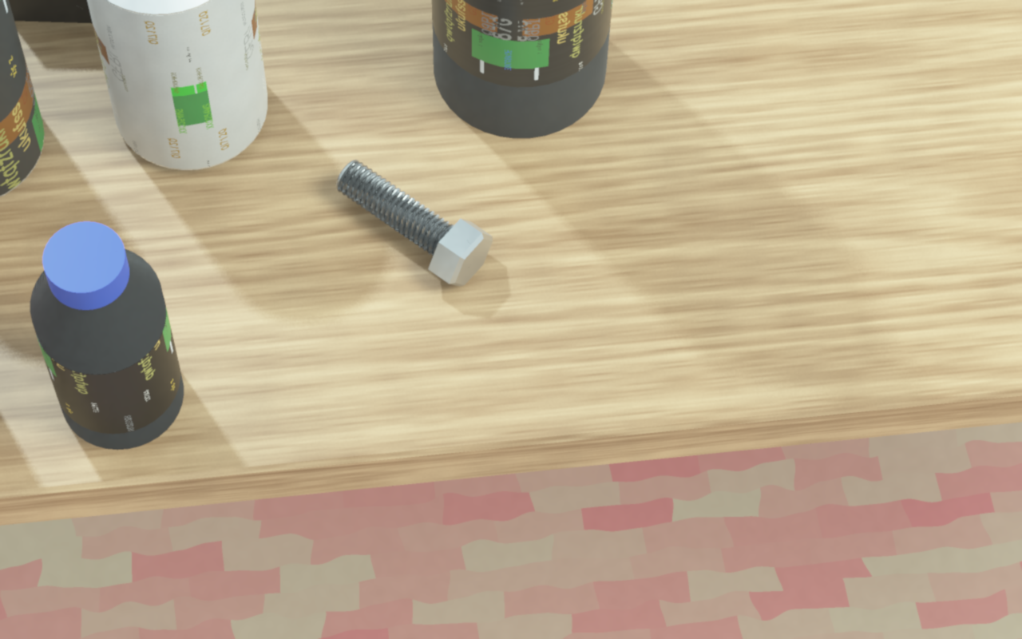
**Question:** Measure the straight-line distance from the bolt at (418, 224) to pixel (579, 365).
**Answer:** ~89 mm

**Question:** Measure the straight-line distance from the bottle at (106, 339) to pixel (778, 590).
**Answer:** ~983 mm

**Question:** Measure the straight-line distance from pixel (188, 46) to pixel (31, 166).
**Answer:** ~115 mm

